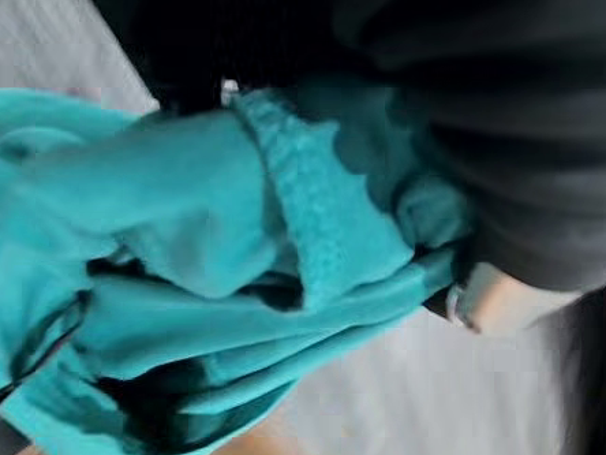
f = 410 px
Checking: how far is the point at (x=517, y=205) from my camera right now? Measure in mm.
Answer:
Close to 75 millimetres.
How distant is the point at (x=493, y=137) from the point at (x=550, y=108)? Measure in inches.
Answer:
About 0.5 inches apart.
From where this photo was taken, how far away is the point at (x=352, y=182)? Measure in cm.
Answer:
9.1 centimetres or so.
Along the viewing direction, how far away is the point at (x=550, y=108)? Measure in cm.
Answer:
Maybe 5.9 centimetres.
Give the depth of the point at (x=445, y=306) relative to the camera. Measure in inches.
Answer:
Around 4.4 inches.
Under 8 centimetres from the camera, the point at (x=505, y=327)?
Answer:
nope
